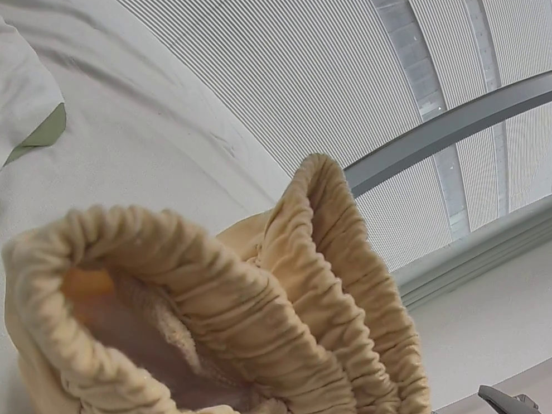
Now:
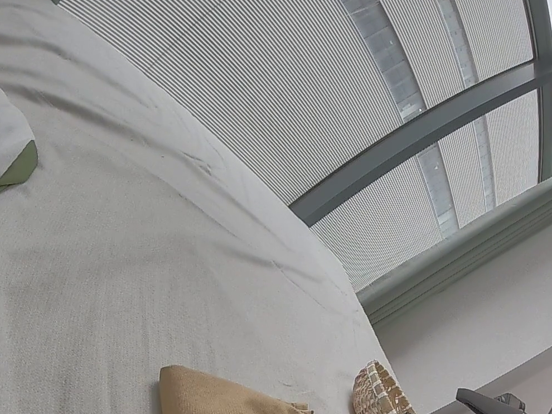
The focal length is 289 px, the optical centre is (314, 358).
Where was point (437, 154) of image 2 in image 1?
[453, 155]
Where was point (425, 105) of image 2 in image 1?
[446, 106]
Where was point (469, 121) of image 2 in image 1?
[490, 125]
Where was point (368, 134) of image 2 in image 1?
[388, 130]
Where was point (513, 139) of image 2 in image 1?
[532, 146]
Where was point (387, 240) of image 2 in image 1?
[398, 238]
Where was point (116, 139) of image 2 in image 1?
[143, 112]
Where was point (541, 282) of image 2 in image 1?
[548, 290]
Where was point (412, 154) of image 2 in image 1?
[429, 154]
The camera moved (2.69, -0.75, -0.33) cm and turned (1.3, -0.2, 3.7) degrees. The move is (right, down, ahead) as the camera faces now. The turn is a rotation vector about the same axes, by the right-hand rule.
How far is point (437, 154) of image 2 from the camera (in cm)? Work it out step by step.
Same point in image 1: (453, 155)
Lens distortion: too large to triangulate
Depth by eye ≈ 119.8 cm
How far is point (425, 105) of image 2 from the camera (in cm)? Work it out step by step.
Same point in image 1: (446, 106)
Lens distortion: too large to triangulate
Depth by eye ≈ 105.6 cm
